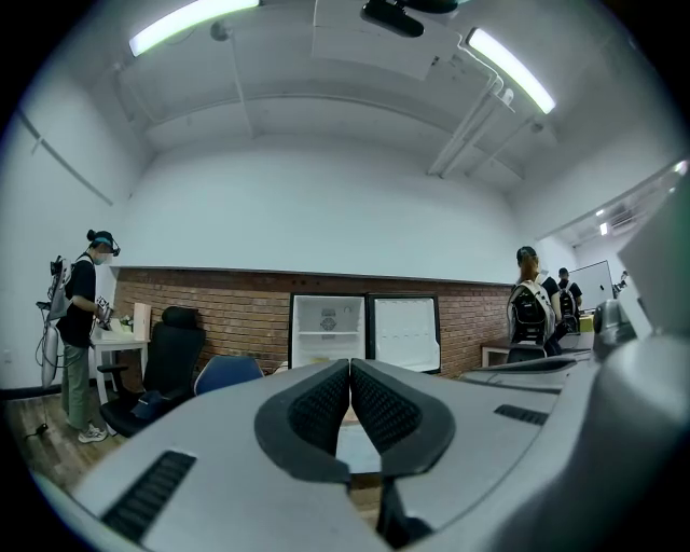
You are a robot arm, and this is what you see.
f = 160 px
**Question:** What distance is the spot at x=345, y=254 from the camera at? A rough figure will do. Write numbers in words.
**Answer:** Fifty-one inches.

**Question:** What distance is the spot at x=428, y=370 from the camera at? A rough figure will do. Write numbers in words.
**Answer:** Thirty inches.

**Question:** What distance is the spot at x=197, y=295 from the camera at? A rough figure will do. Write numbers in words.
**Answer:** Forty-four inches.

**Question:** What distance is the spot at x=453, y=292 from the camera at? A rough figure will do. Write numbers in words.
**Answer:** Sixty-two inches.

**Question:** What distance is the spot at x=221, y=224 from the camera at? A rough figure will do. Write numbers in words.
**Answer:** Forty-six inches.

